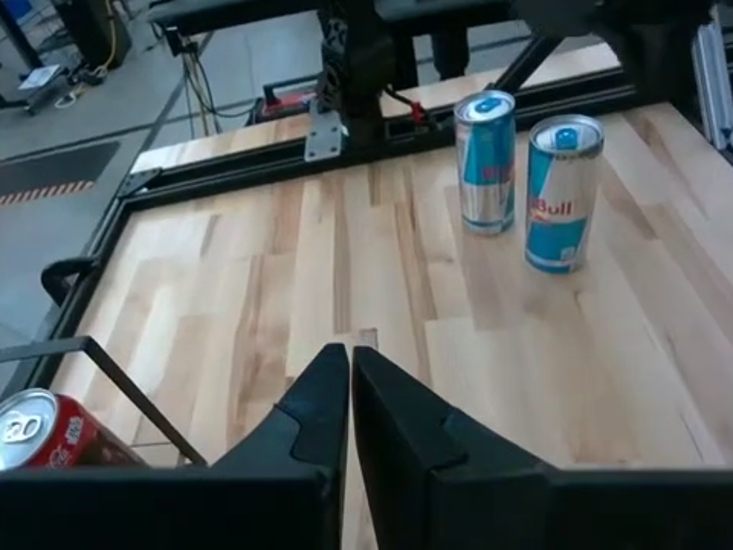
Between the blue-and-silver can and the table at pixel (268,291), which is nearer the lens?

The blue-and-silver can.

how long is the blue-and-silver can

It measures roughly 13.9 centimeters.

